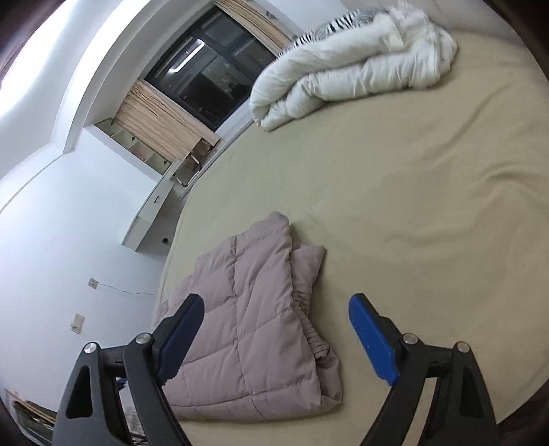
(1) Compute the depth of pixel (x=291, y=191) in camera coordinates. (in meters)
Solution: 0.479
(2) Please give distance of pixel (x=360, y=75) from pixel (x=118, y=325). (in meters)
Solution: 2.217
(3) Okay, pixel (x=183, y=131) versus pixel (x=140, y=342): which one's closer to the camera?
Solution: pixel (x=140, y=342)
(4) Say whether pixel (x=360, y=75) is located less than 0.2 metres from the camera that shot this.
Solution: No.
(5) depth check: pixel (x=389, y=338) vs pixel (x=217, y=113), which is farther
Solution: pixel (x=217, y=113)
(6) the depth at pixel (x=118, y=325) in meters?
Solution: 1.358
